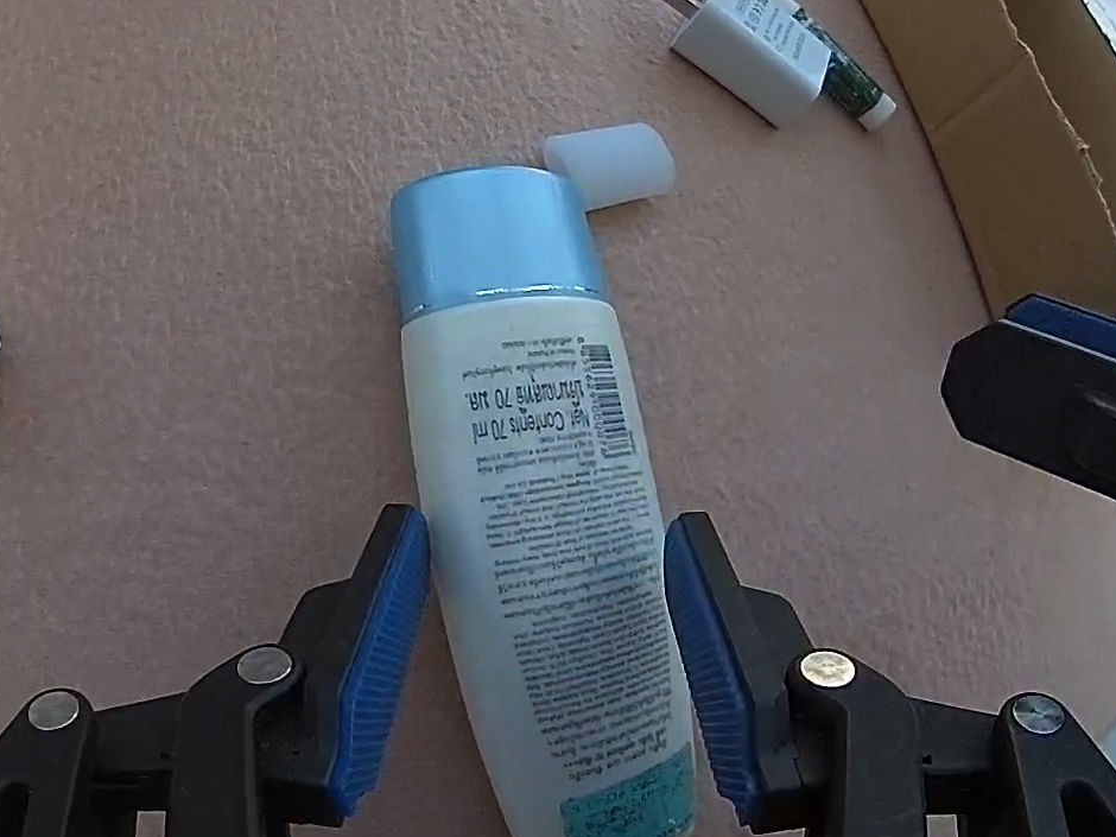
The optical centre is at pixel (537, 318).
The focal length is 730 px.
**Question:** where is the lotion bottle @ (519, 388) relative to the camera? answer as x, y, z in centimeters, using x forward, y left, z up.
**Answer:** (13.0, 0.5, -1.0)

